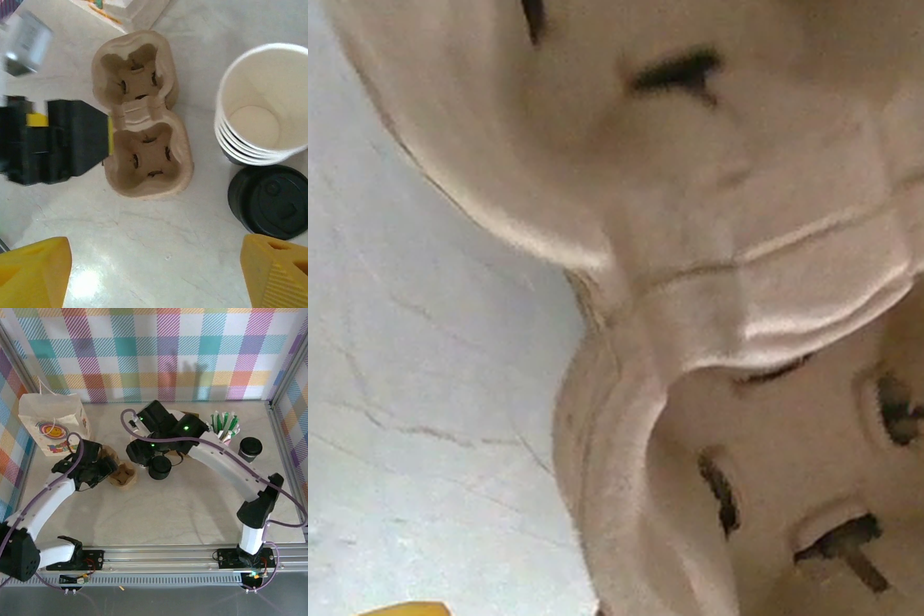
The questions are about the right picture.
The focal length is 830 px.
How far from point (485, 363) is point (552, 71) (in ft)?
0.24

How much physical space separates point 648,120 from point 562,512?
10.5 centimetres

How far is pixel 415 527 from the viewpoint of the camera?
20.0 cm

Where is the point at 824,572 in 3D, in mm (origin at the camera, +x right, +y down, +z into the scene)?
(47, 61, 181)

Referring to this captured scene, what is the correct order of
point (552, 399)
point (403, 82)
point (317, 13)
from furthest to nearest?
point (552, 399) → point (317, 13) → point (403, 82)

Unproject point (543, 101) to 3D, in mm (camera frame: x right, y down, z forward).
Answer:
(-13, -37, 154)

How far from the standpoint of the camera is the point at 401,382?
0.646ft

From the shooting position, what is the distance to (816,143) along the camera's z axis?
13.4 centimetres

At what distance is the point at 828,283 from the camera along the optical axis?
133 mm

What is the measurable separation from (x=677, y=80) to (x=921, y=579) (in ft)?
0.39

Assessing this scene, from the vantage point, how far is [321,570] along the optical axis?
19.5 cm

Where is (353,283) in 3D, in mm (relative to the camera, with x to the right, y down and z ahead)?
(-57, -5, 193)

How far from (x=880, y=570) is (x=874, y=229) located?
86 millimetres

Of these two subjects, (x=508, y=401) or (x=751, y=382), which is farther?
(x=508, y=401)

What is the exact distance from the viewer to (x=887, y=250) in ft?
0.45

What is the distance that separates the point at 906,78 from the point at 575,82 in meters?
0.06

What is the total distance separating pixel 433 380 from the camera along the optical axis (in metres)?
0.20

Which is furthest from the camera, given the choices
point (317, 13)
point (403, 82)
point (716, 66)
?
point (317, 13)

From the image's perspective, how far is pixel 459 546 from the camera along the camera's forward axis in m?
0.20

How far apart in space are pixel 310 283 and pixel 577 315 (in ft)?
0.20

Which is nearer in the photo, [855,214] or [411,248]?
[855,214]

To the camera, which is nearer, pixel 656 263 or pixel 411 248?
pixel 656 263

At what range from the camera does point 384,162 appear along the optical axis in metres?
0.19
